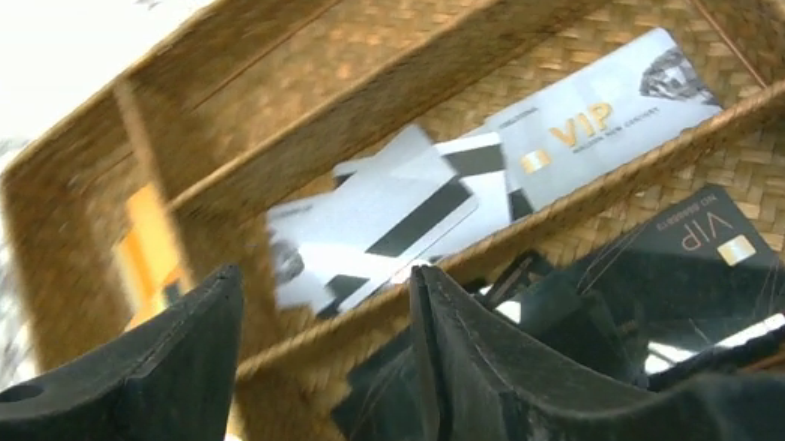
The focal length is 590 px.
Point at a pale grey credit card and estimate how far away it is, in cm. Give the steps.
Pixel: (628, 102)
Endpoints: (505, 168), (692, 68)
Span in the image = √((692 - 505)² + (168 - 68)²) = 212 px
Physical span ≈ 8.7 cm
Distance = focal length · physical span / span in the image = 590 · 8.7 / 212 = 24.2 cm
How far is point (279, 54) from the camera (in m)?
0.331
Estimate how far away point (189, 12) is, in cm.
37.2
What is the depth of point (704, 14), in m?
0.246
